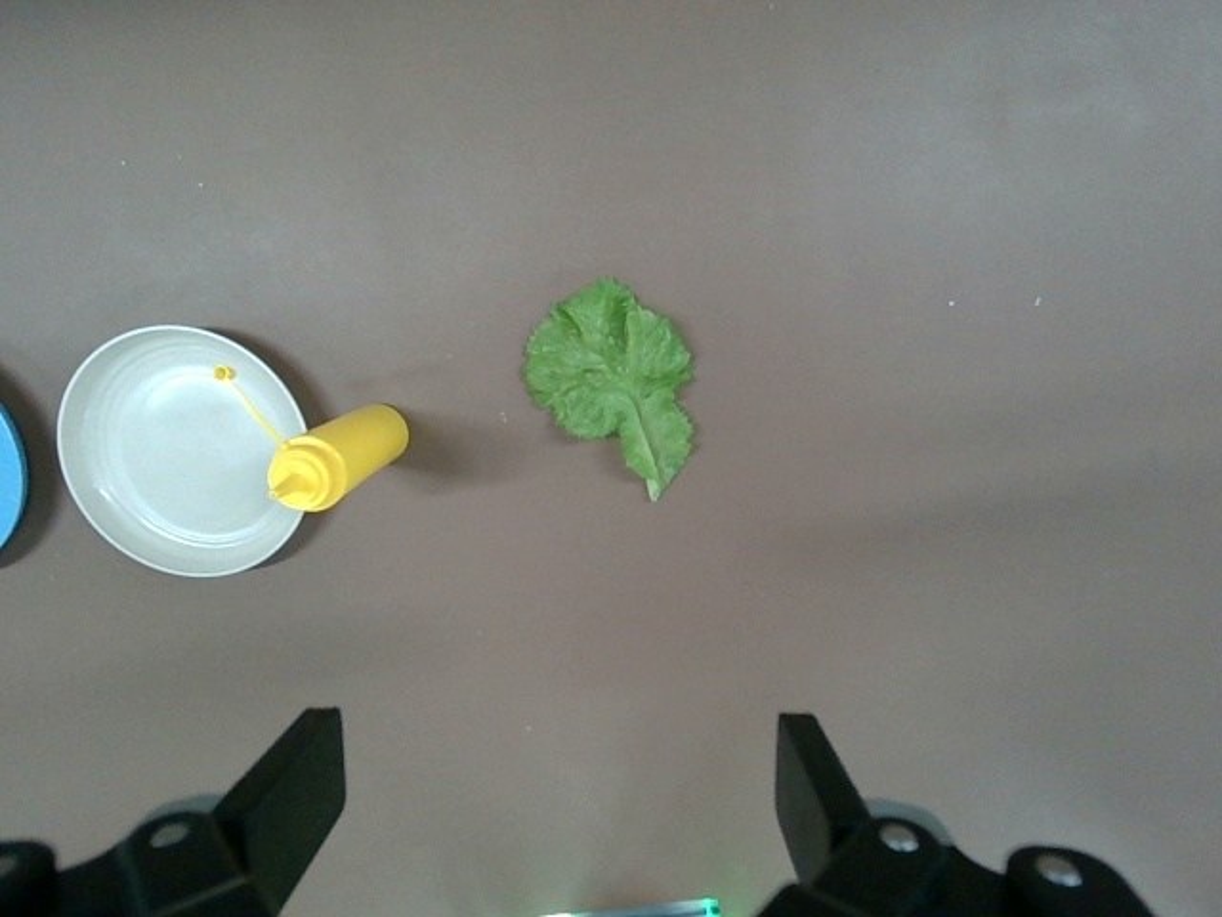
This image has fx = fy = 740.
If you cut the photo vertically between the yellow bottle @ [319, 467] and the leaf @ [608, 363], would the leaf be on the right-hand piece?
yes

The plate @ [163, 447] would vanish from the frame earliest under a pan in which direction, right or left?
right

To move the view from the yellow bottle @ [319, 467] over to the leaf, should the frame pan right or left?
right

